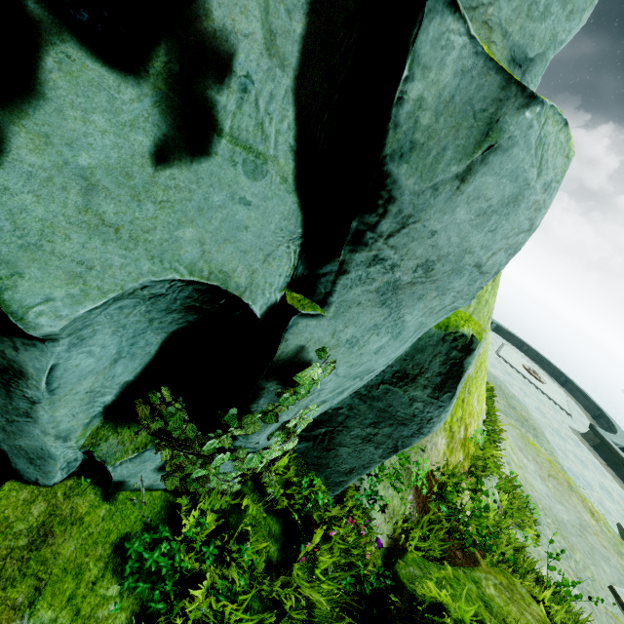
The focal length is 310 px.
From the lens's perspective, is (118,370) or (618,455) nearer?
(118,370)

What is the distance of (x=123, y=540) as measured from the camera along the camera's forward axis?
2.62 metres

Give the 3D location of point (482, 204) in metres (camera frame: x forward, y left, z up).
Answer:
(2.11, -1.15, 0.73)

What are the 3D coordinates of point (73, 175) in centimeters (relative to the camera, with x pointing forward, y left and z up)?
(143, 109, 63)

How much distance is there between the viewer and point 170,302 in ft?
6.82

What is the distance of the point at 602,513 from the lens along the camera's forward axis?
37.9 feet

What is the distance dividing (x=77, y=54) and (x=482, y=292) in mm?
5957

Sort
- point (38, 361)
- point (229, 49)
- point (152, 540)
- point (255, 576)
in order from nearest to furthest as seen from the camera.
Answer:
1. point (229, 49)
2. point (38, 361)
3. point (152, 540)
4. point (255, 576)

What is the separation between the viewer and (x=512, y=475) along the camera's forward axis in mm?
8430

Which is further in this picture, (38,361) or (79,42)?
(38,361)

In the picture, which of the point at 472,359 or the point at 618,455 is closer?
the point at 472,359

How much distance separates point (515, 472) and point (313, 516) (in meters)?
7.91

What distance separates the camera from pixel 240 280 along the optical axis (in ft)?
6.60

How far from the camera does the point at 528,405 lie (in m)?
17.3

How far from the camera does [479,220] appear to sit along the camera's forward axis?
86.4 inches

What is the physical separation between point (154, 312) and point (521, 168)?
262 cm

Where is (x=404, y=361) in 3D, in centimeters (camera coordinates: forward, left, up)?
(346, -102, -55)

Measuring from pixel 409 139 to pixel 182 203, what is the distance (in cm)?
134

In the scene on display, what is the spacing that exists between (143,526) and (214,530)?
640mm

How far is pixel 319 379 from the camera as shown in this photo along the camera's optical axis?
8.24ft

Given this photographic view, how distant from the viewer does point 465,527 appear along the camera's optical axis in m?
5.29

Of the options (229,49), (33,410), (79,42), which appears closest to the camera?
(79,42)

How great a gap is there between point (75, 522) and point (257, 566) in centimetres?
165
